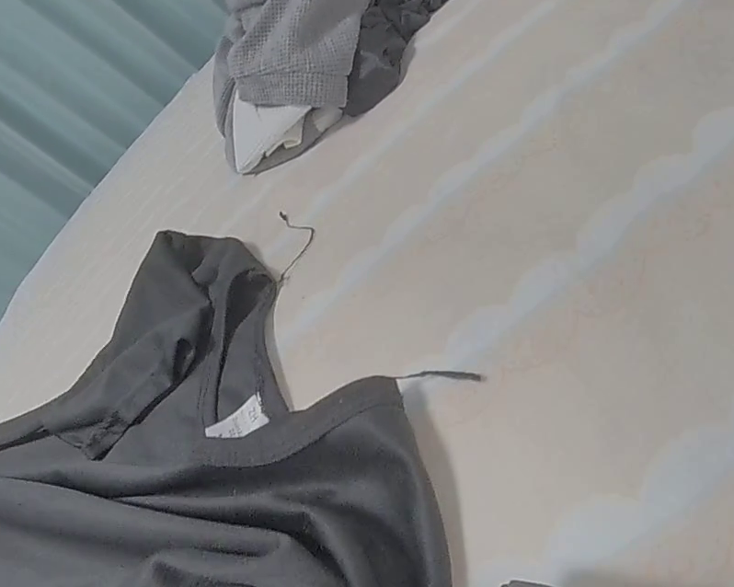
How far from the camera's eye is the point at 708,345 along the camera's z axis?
11.5cm

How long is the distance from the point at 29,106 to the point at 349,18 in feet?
5.107

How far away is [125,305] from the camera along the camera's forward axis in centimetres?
31.8

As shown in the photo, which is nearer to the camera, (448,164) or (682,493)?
(682,493)

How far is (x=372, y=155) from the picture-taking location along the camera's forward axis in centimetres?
28.1

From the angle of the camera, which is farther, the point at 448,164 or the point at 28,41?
the point at 28,41

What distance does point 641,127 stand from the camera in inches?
6.72

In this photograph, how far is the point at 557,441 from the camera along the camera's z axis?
0.413 ft

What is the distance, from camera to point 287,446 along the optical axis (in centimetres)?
16.4

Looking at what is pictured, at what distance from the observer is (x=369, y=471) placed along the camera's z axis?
0.472 ft

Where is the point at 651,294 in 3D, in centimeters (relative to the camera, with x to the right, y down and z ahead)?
(8.4, -0.1, 13.4)

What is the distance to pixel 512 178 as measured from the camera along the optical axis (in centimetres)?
19.8

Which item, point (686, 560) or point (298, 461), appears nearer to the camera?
point (686, 560)

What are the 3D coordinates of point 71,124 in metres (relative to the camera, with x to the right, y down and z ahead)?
(-0.974, -0.610, 1.396)

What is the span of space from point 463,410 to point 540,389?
2.5 cm

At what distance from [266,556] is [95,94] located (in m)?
1.666

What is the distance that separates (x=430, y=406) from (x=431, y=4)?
1.081ft

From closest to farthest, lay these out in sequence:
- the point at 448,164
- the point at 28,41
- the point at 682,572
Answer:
the point at 682,572 → the point at 448,164 → the point at 28,41

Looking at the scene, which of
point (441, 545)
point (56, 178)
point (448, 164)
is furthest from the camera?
point (56, 178)

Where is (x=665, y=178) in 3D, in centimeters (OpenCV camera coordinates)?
(10.1, -4.0, 15.2)

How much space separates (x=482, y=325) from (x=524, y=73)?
147mm

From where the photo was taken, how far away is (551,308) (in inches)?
5.99

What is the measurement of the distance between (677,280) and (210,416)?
0.203 meters
